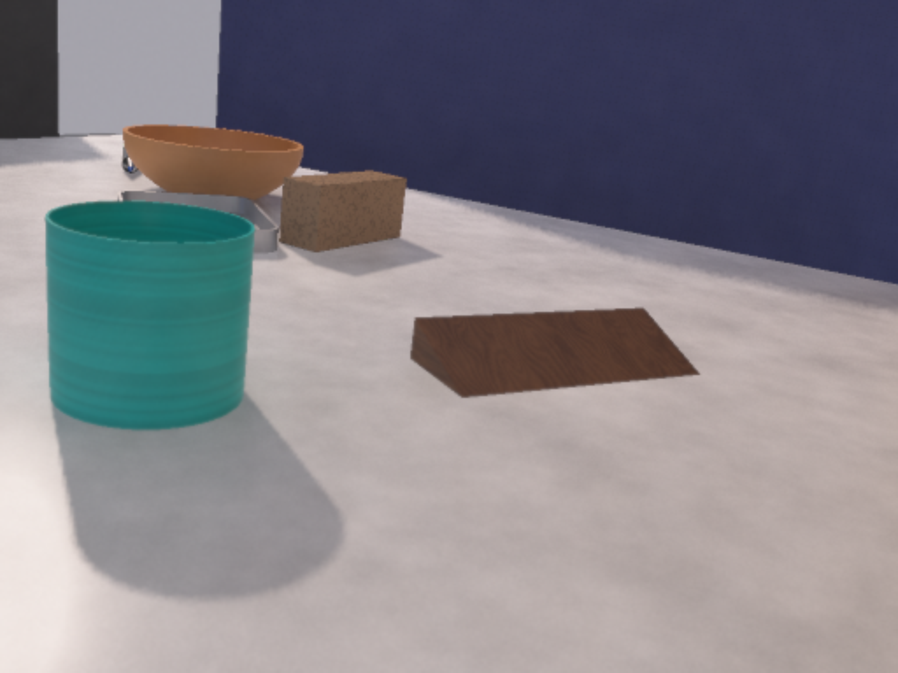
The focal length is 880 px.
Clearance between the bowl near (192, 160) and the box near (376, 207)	7.8 centimetres
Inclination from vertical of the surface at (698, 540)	90°
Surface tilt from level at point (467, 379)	23°
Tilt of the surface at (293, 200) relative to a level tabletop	90°
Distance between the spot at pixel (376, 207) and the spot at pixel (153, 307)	35.6 centimetres
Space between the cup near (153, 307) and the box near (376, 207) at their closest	22.9 centimetres
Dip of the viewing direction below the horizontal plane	18°
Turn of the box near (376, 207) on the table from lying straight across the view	58°
